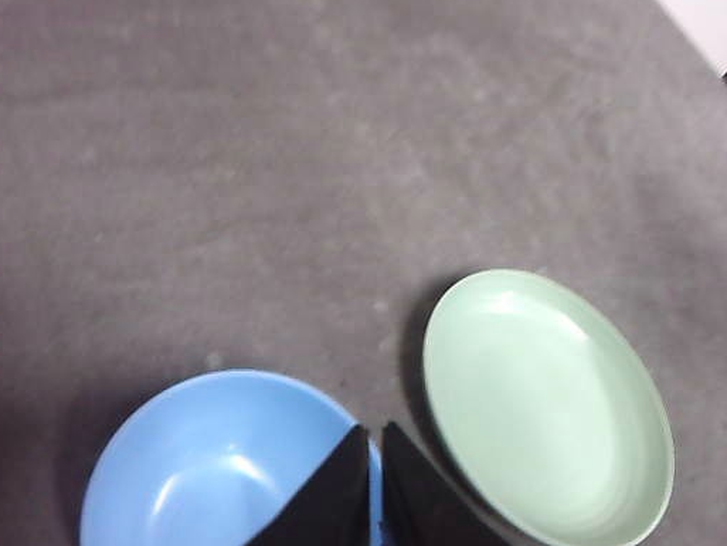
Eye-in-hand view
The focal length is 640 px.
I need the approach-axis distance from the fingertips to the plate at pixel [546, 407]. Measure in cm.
29.1
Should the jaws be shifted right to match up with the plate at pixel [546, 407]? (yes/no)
yes
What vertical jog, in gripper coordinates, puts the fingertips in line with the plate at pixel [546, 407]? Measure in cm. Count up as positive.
-16.6
